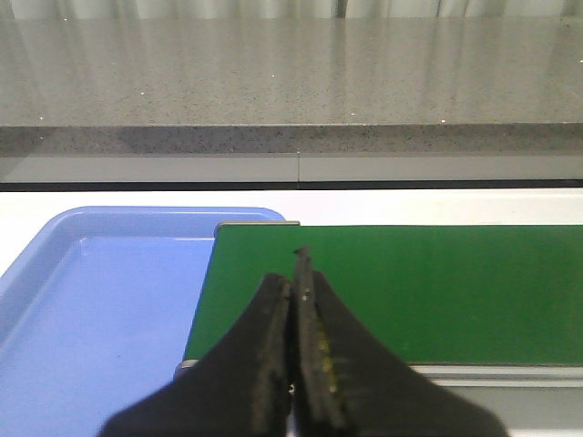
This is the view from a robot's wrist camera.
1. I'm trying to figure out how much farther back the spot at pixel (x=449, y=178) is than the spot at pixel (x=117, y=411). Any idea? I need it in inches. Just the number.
9.8
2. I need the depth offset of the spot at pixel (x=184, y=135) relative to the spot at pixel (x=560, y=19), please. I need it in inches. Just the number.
-18.2
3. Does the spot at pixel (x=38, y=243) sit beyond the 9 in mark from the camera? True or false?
true
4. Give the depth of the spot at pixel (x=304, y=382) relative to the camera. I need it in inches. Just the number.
3.2
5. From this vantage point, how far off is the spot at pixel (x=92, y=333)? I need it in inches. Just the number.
15.6
